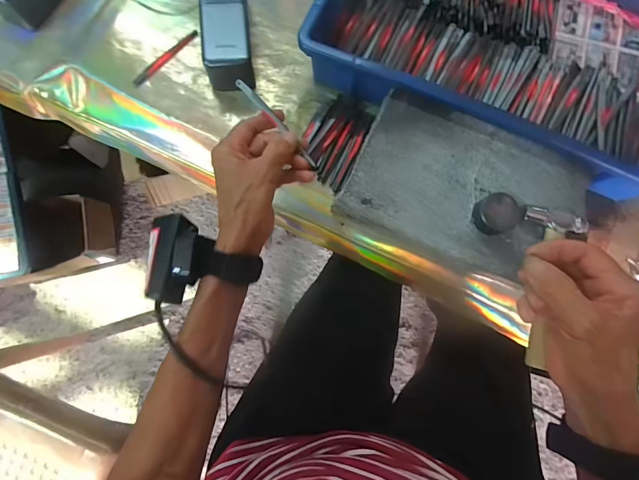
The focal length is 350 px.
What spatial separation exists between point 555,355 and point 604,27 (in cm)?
45.6

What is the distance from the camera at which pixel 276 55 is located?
43.8 centimetres

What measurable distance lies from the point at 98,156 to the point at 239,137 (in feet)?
2.541

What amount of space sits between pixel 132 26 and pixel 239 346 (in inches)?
27.61

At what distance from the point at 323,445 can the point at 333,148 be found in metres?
0.309

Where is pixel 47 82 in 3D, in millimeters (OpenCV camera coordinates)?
(-330, -191, 425)

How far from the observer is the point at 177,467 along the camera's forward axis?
9.97 inches

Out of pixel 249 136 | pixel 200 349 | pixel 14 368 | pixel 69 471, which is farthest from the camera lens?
pixel 14 368

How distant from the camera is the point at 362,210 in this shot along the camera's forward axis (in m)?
0.351

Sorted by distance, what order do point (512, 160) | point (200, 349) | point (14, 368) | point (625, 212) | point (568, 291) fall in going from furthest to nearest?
point (14, 368)
point (625, 212)
point (512, 160)
point (200, 349)
point (568, 291)

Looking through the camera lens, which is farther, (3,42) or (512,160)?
(3,42)

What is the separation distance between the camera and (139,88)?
0.420 metres

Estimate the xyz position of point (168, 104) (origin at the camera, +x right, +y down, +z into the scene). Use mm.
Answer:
(-179, -161, 417)

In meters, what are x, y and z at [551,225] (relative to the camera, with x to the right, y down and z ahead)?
(0.223, -0.014, 0.338)

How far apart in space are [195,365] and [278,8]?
0.437 m

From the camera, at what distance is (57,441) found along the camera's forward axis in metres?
0.468

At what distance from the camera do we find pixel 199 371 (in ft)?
0.892

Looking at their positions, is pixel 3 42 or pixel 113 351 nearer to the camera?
pixel 3 42

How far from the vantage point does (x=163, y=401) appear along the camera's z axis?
0.258 meters

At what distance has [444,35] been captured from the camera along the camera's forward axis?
41.5cm

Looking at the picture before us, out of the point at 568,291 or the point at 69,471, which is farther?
the point at 69,471

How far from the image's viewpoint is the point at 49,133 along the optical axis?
2.555 feet

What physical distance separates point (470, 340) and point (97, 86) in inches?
22.46
